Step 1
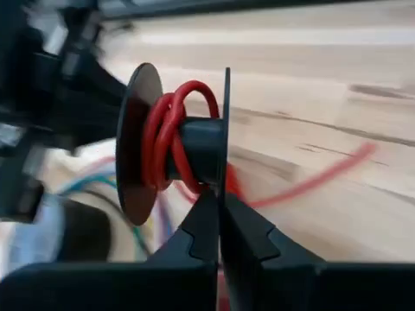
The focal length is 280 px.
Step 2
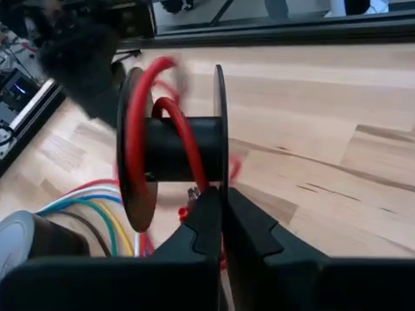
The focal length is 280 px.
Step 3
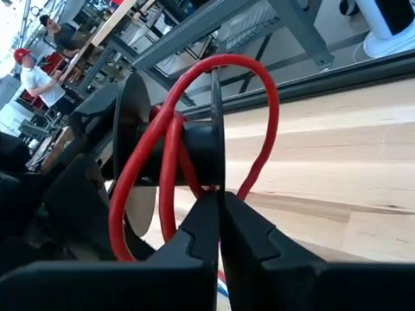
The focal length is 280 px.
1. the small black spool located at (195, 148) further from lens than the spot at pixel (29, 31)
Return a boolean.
false
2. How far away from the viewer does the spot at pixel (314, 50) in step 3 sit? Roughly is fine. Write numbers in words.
one hundred thirty-one centimetres
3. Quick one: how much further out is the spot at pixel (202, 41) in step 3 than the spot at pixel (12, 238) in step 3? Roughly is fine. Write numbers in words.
one hundred seventy-four centimetres
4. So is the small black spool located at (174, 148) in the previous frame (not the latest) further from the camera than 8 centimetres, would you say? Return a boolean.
true
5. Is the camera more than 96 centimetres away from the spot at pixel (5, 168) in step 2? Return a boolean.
false
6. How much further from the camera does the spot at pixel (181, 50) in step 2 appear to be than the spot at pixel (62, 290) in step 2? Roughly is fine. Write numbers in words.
forty-four centimetres
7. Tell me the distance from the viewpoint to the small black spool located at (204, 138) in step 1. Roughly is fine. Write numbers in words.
eleven centimetres
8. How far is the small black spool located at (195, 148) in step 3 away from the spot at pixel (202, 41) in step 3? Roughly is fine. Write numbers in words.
one hundred eighty-nine centimetres
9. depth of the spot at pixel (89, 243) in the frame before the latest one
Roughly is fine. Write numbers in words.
thirty-three centimetres
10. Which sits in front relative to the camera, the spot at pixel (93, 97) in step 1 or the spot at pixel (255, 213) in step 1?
the spot at pixel (255, 213) in step 1
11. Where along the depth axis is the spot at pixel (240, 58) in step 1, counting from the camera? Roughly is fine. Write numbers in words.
thirty-five centimetres
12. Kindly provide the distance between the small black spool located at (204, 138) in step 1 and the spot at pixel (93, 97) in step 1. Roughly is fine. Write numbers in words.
eleven centimetres
